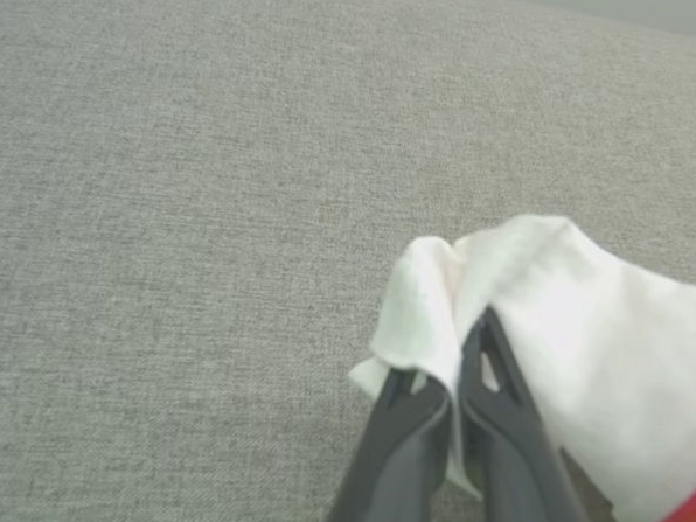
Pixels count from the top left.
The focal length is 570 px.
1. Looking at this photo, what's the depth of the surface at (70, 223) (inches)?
7.4 inches
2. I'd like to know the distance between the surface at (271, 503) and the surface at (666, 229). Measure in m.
0.180 metres
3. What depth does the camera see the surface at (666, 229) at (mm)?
215 millimetres
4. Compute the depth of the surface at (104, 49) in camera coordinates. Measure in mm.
251 millimetres
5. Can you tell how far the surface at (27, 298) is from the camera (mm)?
171 millimetres
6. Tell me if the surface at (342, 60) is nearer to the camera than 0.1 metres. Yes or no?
no
